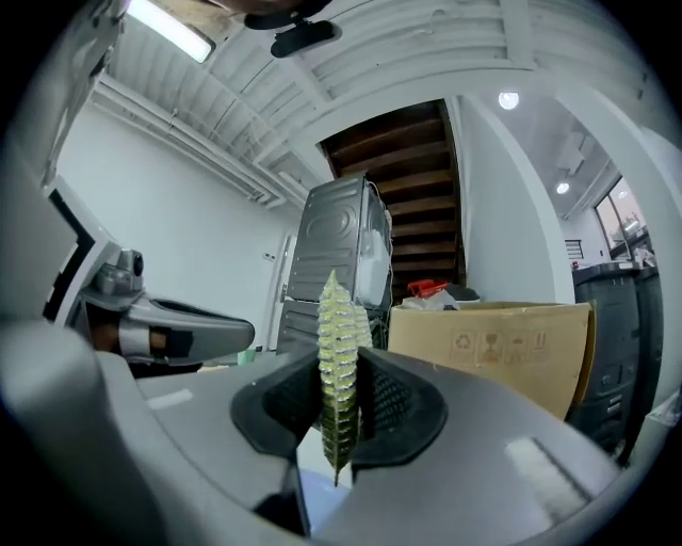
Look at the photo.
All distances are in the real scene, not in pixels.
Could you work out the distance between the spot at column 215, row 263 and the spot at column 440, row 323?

235 cm.

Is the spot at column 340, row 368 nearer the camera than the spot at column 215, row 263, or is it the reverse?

The spot at column 340, row 368.

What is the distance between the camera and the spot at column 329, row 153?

154 cm.

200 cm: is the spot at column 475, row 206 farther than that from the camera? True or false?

False.

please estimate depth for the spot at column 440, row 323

31 cm.

